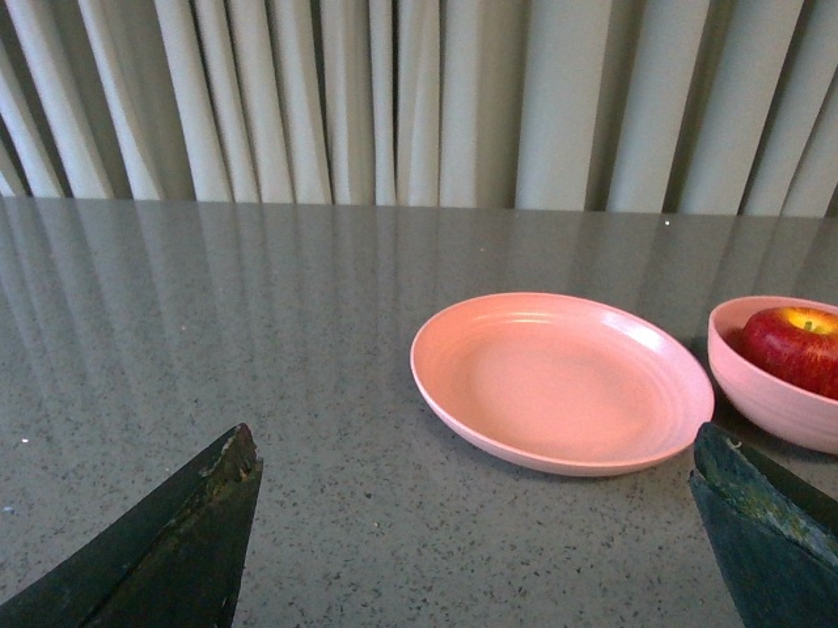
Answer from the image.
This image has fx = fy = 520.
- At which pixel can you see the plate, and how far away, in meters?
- 563,380, 0.371 m
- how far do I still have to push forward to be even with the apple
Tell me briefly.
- Approx. 0.186 m.
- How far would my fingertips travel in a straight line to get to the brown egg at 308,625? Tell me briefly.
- I can't answer that: there isn't a brown egg in the photo.
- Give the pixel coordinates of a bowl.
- 766,394
